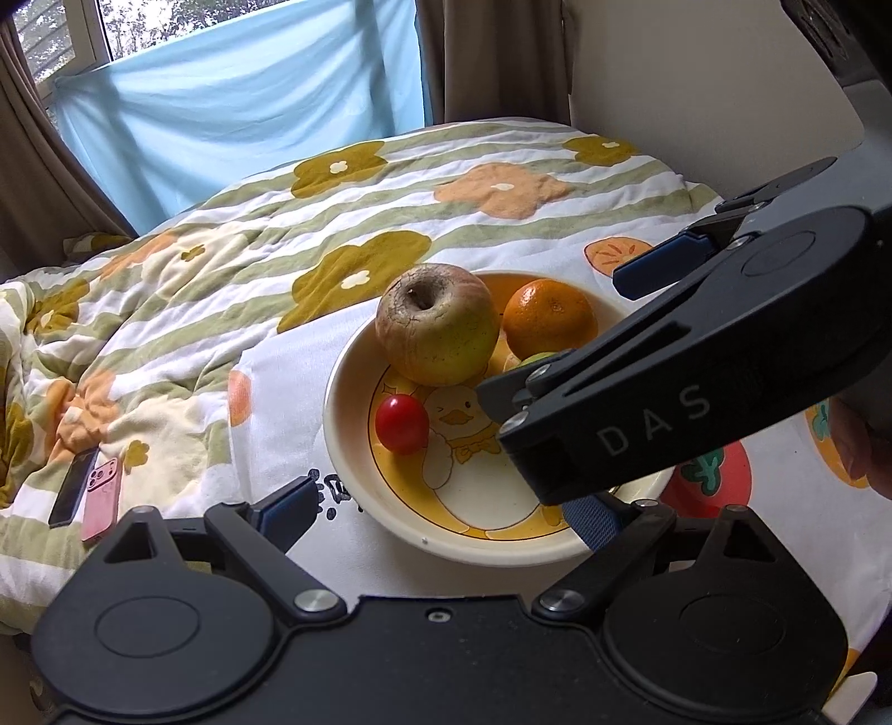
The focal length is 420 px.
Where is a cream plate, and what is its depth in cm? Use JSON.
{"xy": [456, 499], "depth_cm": 21.1}
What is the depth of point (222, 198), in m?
0.956
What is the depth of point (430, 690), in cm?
4.4
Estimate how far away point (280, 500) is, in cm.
11.6
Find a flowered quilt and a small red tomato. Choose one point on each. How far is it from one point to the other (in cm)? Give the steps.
Flowered quilt: at (119, 348), depth ~ 65.3 cm
Small red tomato: at (401, 419), depth ~ 21.4 cm
Difference across the image ~ 63.4 cm
Depth difference = 65.3 - 21.4 = 43.9 cm
Straight-line distance = sqrt(difference across the image**2 + depth difference**2) = sqrt(63.4**2 + 43.9**2) = 77.1 cm
